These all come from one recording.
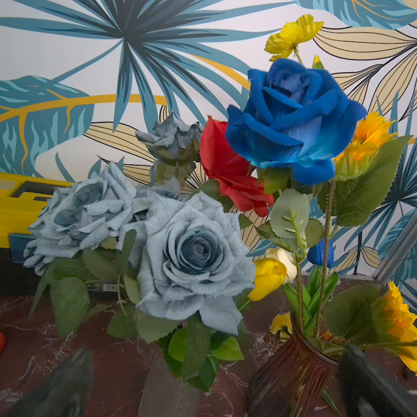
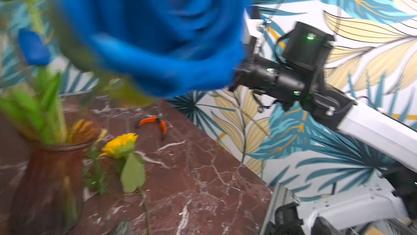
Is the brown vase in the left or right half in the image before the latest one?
Right.

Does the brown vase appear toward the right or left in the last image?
Left.

